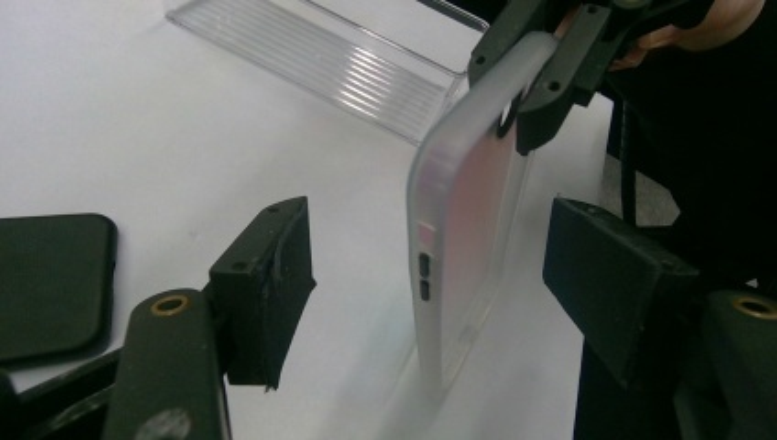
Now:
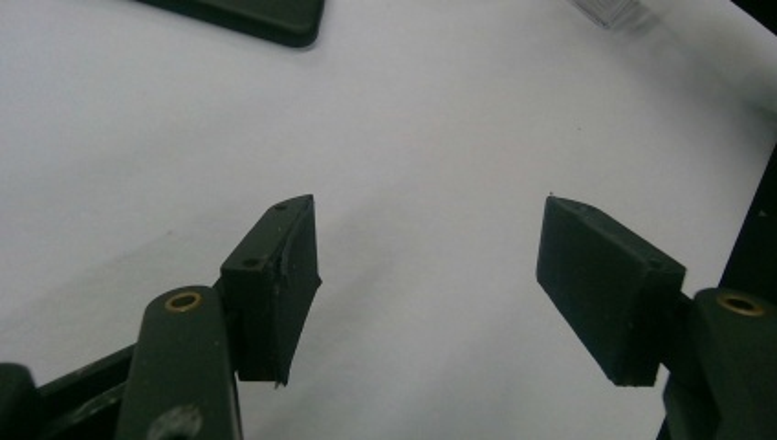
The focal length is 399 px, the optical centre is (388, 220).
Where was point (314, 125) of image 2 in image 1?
out of view
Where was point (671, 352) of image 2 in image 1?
on the gripper
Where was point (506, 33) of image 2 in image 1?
[325, 206]
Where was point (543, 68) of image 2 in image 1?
[370, 232]
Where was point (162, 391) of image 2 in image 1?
on the gripper
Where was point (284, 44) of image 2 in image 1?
[70, 358]
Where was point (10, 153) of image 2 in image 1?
out of view
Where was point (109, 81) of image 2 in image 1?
out of view
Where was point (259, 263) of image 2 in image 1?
on the gripper
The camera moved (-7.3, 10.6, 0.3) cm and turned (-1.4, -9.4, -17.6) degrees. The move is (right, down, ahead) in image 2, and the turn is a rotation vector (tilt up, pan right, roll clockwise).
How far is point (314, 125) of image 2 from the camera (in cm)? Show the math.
Same point in image 1: out of view, so can't triangulate
Depth by eye ≈ 18.6 cm
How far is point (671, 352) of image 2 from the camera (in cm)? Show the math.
Same point in image 1: it moves with the camera, so can't triangulate
Depth by eye ≈ 7.0 cm
